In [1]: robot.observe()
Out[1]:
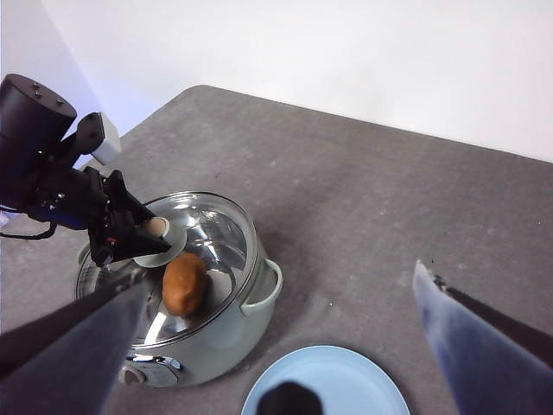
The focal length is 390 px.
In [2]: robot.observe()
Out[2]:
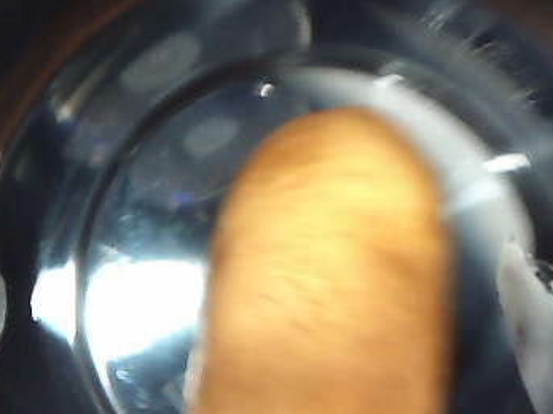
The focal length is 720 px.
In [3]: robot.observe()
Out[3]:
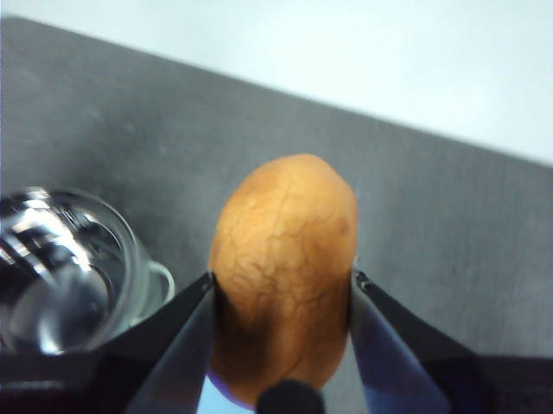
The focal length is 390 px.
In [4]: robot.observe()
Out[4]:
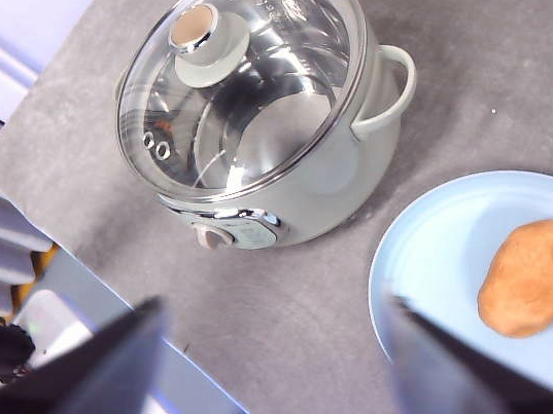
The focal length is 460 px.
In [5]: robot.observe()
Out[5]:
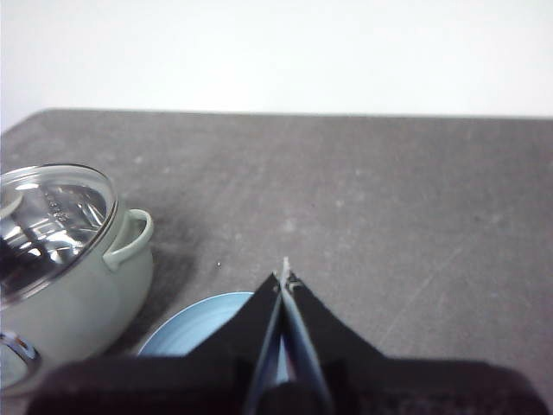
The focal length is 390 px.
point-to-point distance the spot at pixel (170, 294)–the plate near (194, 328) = 3 inches
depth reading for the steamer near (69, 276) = 14 inches
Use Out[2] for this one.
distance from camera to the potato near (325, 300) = 6 inches
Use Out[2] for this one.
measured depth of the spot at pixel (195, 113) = 9 inches
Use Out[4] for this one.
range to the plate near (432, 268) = 16 inches
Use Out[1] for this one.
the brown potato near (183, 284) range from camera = 20 inches
